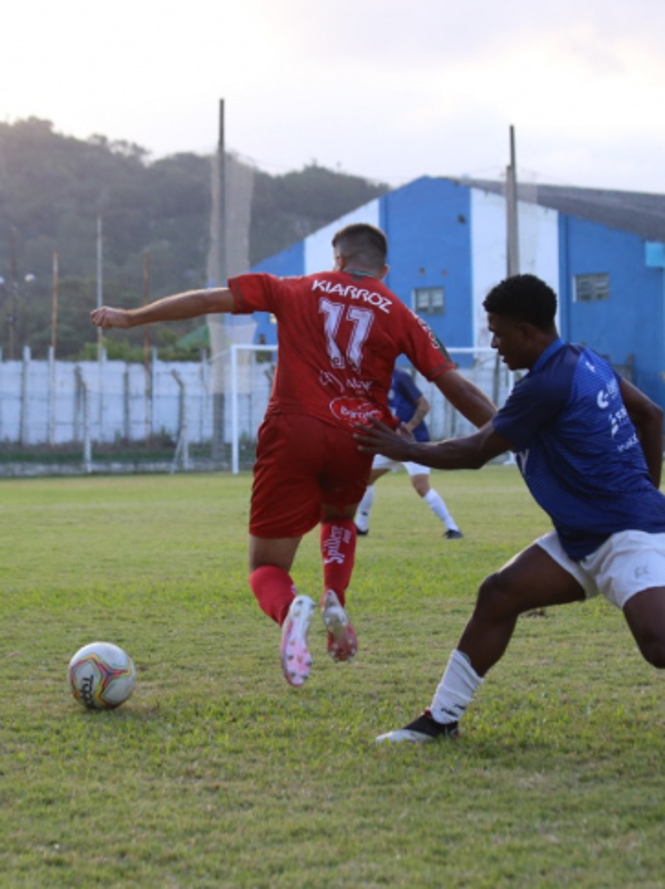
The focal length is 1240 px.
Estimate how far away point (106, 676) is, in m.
5.227
